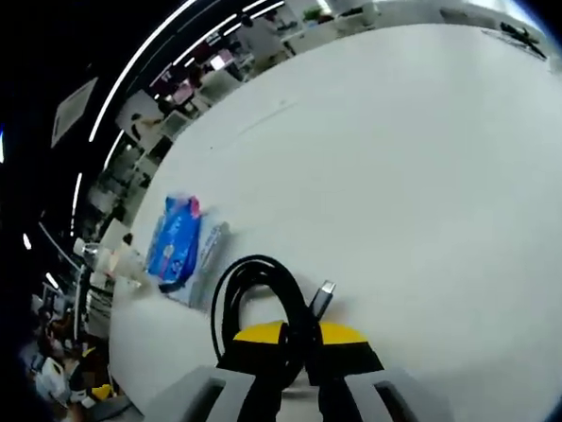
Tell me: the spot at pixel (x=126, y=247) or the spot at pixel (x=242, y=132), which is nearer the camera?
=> spot at pixel (x=126, y=247)
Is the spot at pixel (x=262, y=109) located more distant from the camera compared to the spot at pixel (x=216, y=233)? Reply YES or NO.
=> YES
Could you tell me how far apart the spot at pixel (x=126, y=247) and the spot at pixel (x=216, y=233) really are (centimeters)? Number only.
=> 22.6
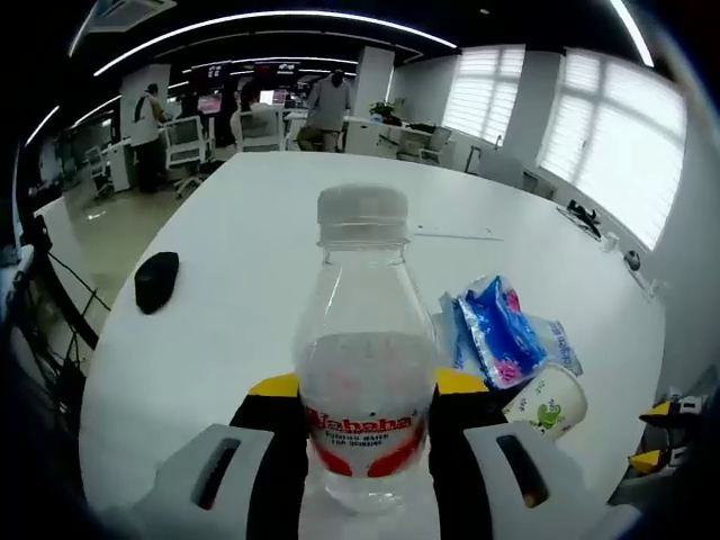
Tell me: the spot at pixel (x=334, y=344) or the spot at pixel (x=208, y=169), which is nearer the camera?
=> spot at pixel (x=334, y=344)
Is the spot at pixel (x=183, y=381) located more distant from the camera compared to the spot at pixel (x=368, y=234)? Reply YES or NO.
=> YES
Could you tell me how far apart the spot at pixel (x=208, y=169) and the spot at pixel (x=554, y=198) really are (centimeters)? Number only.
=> 413.8
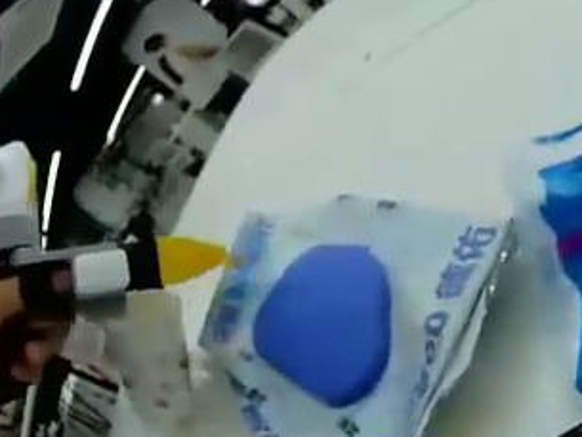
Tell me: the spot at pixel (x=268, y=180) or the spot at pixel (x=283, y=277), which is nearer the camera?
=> spot at pixel (x=283, y=277)
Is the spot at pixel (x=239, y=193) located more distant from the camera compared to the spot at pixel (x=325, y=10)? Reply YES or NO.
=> NO
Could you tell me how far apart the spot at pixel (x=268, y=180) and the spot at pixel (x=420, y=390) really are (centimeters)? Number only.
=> 31.8
